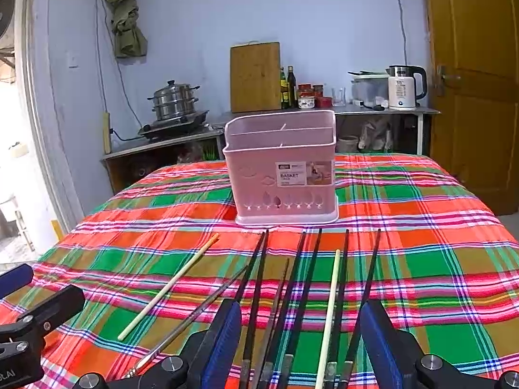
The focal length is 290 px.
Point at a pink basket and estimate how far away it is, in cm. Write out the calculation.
Pixel: (281, 157)
Opposite edges: (228, 171), (334, 166)
Apparent span = sqrt((334 - 228)**2 + (171 - 166)**2) = 106 px
True span ~ 13.8 cm
Depth = focal length * true span / apparent span = 290 * 13.8 / 106 = 37.8 cm
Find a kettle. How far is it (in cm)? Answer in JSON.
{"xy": [402, 96], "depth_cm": 128.4}
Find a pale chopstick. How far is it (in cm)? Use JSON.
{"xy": [191, 262], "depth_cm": 32.9}
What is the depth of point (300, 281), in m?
0.291
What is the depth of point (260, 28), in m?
1.470
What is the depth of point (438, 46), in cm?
121.8
